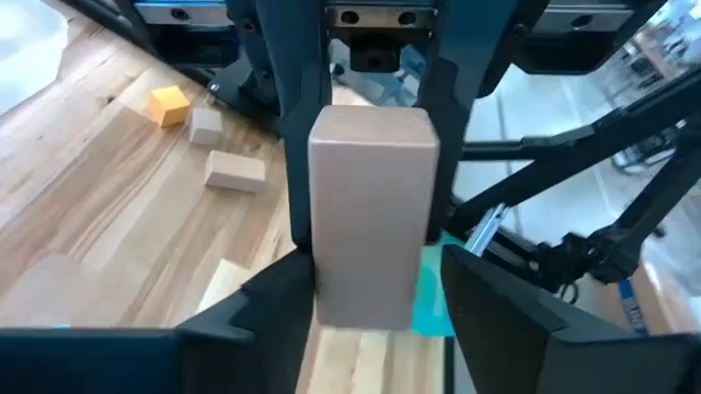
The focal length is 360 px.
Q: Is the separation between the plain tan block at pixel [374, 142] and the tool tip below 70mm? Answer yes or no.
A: Yes
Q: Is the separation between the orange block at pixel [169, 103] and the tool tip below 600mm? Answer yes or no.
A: Yes
